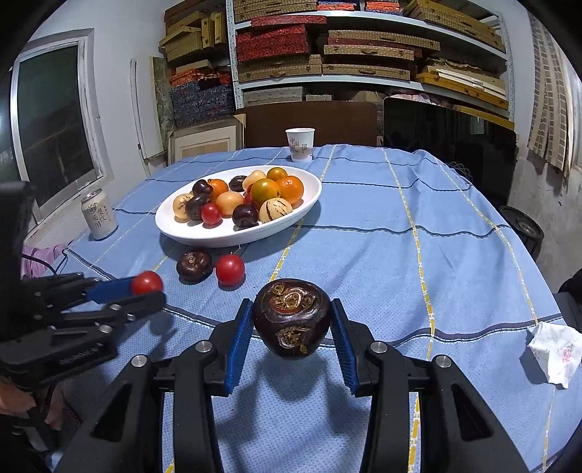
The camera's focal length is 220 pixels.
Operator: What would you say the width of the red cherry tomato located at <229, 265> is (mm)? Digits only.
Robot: 29
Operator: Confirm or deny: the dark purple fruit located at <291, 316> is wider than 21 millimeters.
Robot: Yes.
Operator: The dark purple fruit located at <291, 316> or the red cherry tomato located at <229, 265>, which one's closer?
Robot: dark purple fruit
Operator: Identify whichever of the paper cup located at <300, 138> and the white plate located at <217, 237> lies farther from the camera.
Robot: paper cup
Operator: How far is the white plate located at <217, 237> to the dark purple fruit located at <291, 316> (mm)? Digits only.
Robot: 147
